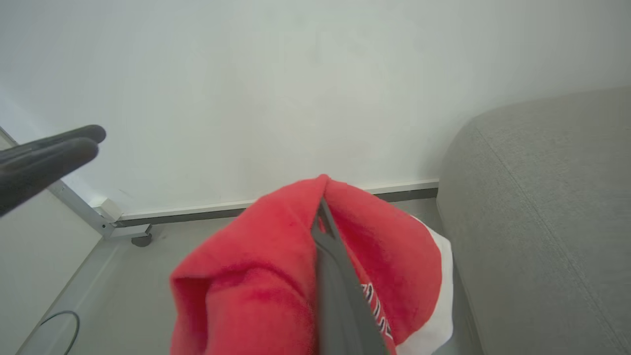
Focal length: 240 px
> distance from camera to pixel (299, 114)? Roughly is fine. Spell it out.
fifty-eight centimetres
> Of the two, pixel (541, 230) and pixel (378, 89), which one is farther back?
pixel (378, 89)
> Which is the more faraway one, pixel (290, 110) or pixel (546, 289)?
pixel (290, 110)
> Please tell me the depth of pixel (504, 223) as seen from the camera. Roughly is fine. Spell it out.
thirty centimetres
